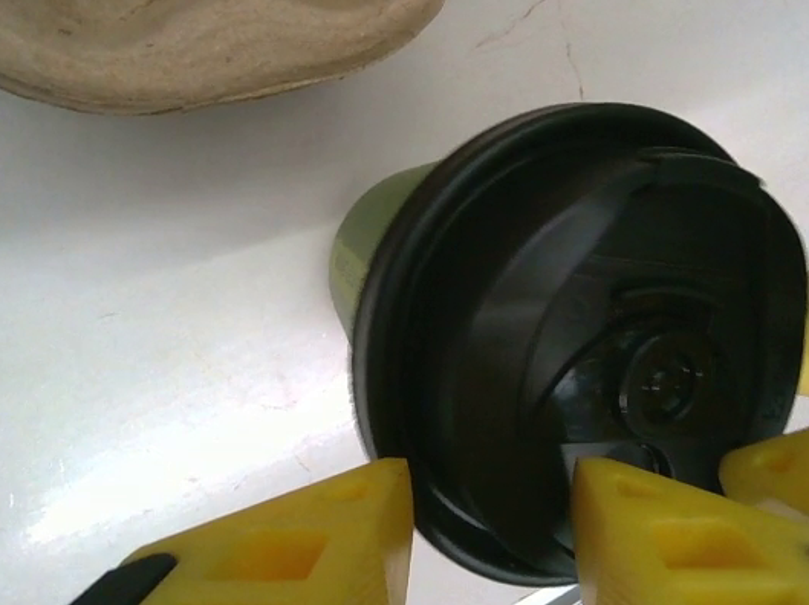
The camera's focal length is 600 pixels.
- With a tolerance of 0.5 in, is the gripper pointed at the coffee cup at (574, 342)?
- No
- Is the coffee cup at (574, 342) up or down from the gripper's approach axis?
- Up
